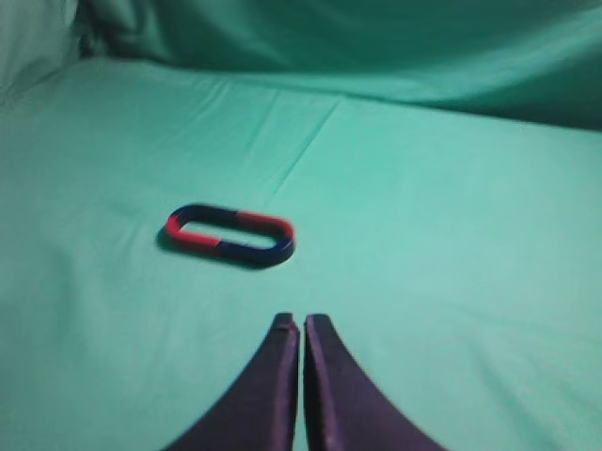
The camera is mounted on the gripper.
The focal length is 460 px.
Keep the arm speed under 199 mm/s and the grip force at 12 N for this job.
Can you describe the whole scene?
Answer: A green cloth covers the surface and rises in folds at the back. Two red and dark blue U-shaped magnets lie on it with their ends together, forming a loop. Two dark, narrow gripper fingers point into view from the bottom edge.
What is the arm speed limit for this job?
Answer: 199 mm/s
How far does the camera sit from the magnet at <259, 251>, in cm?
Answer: Approximately 50.6 centimetres.
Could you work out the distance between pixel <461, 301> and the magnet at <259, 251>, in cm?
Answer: Approximately 21.5 centimetres.
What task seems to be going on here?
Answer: Probably reaching to pick up or separate something
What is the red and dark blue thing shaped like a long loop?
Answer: Two horseshoe magnets placed end to end
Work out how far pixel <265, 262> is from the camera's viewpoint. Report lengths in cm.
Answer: Approximately 50.7 centimetres.
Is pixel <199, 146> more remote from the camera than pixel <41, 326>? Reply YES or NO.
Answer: YES.
